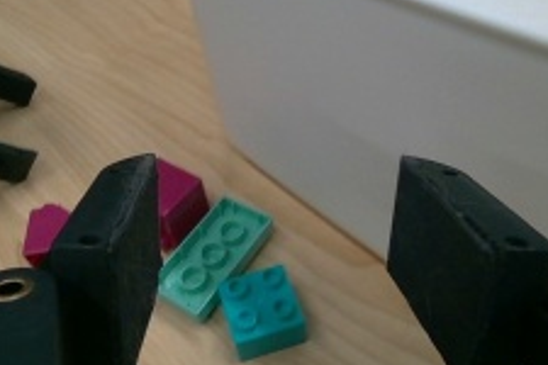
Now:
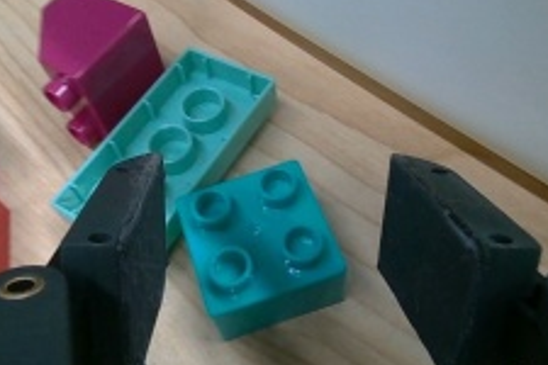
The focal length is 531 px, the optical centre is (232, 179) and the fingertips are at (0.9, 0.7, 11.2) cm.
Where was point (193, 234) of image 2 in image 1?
[226, 302]
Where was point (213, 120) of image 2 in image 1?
[237, 239]
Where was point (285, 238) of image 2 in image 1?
[274, 305]
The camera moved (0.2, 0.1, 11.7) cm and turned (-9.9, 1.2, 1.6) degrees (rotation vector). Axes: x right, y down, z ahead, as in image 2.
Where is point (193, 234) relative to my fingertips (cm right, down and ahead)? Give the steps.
In image 1: (226, 302)
Lens distortion: small, but there's too little parallax to triangulate reliably
Depth by eye ≈ 12.2 cm
Right of the camera = (x - centre x) * depth / focal length = (193 - 232) * 12.2 / 531 = -0.9 cm
Down from the camera = (y - centre y) * depth / focal length = (234 - 179) * 12.2 / 531 = 1.3 cm
From the fingertips = (right, down, depth) - fingertips = (-0.9, 1.3, 12.2) - (0.9, 0.7, 11.2) = (-1.8, 0.6, 1.0) cm
Would closing now pinch that exact spot? maybe
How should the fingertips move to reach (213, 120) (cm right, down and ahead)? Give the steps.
In image 1: (237, 239)
Lens distortion: small
Without the rotation = (237, 239) rotated by (9.9, -1.2, -1.6) degrees = (226, 147)
Disparity in y = 147 - 120 = 27 px
Pixels from centre = 147 - 179 = -32 px
Depth = (focal length * move down - pixels from centre * move ahead) / disparity = (531 * 0.1 - (-32) * 11.7) / 27 = (53.1 - (-374.4)) / 27 = 427.5 / 27 = 15.8 cm
Right of the camera = (x - centre x) * depth / focal length = (213 - 232) * 15.8 / 531 = -0.6 cm
Down from the camera = (y - centre y) * depth / focal length = (120 - 179) * 15.8 / 531 = -1.8 cm
From the fingertips = (right, down, depth) - fingertips = (-0.6, -1.8, 15.8) - (0.9, 0.7, 11.2) = (-1.5, -2.5, 4.6) cm
Would closing now pinch that exact spot? no
